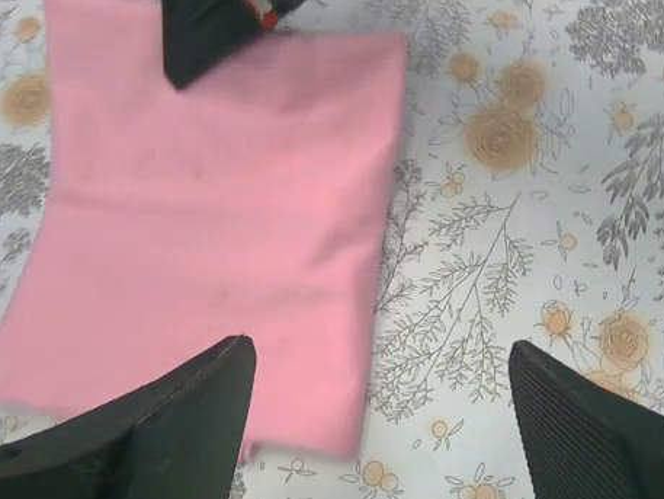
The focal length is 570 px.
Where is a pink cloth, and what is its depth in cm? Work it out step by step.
Pixel: (214, 210)
Endpoints: (46, 201), (380, 250)
Apparent size = √((380 - 46)² + (250 - 201)²) = 338 px
Actual size ≈ 20.5 cm
Depth = focal length × actual size / apparent size = 570 × 20.5 / 338 = 34.6 cm
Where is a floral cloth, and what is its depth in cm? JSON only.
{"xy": [628, 192], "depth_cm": 34.2}
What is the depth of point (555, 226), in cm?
33.8
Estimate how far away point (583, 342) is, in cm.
32.0
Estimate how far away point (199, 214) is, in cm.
33.1
